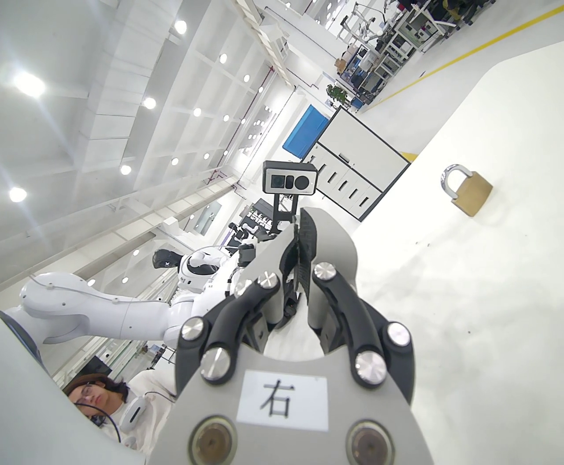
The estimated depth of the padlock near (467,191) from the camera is 0.25 m.
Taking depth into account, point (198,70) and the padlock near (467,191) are 5.12 m apart.
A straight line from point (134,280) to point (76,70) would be 4.62 m long.
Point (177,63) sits 3.46 m from the camera.
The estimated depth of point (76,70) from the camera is 2.28 m.
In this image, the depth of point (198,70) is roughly 3.96 m.
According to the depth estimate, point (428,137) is 2.14 m from the camera.
